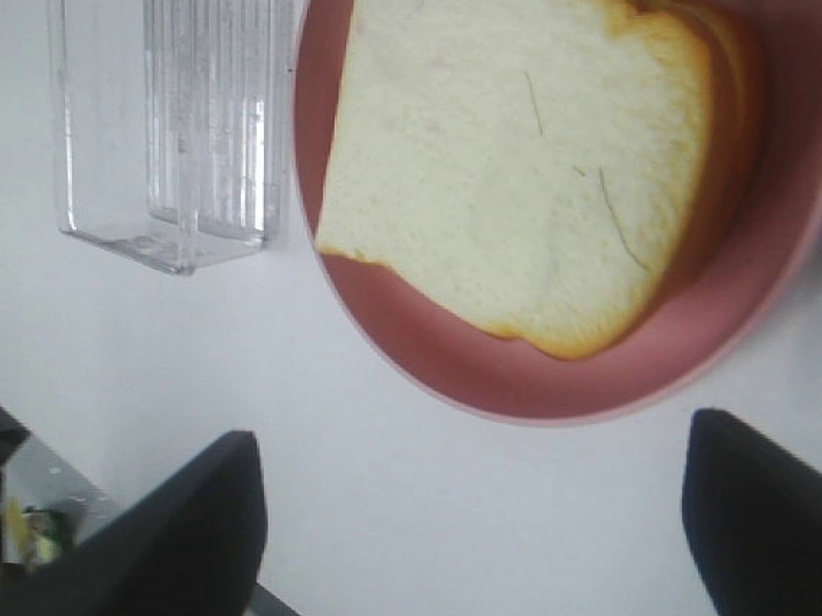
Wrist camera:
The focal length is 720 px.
> how far do I still have to push forward to be even with the plate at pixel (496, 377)
(Unit: cm) Write numbers in words.
Fourteen centimetres
> What would it take, sideways and vertically, for the arm to point at the bread slice at pixel (528, 160)? (Unit: cm) Write numbers in words.
Two centimetres to the right, three centimetres up
> Please estimate how far the bread slice at pixel (528, 160) lies ahead of the gripper tips along its pointing axis. (Unit: cm) Write numbers in words.
Nine centimetres
> Determine whether the gripper is lined up with the plate to a tolerance of 3 centimetres.
Nope
